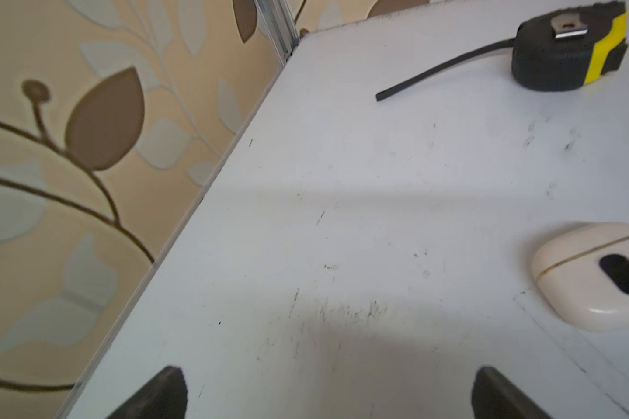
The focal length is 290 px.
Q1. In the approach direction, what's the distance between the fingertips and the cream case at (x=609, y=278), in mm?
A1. Approximately 47 millimeters

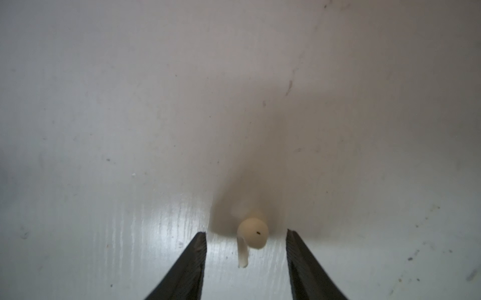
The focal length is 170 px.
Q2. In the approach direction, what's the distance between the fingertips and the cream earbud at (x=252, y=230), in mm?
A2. Approximately 8 millimeters

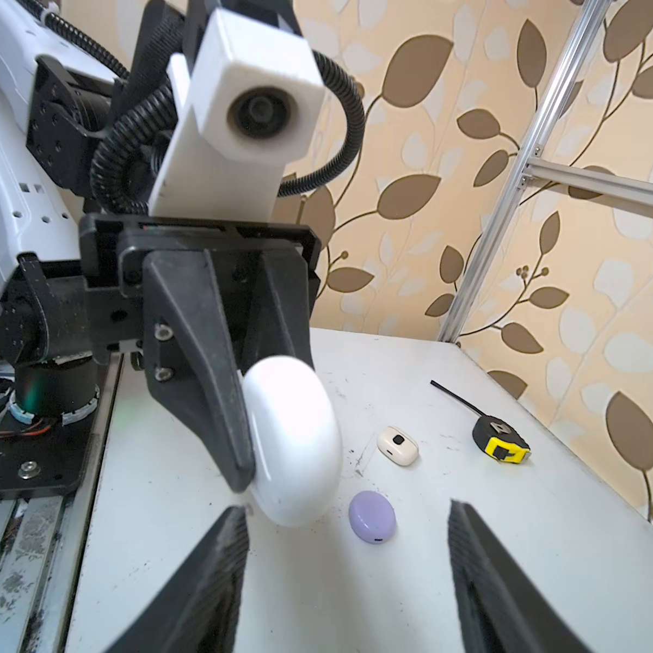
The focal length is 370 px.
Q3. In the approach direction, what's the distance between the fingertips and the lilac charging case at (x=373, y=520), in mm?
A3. Approximately 187 millimeters

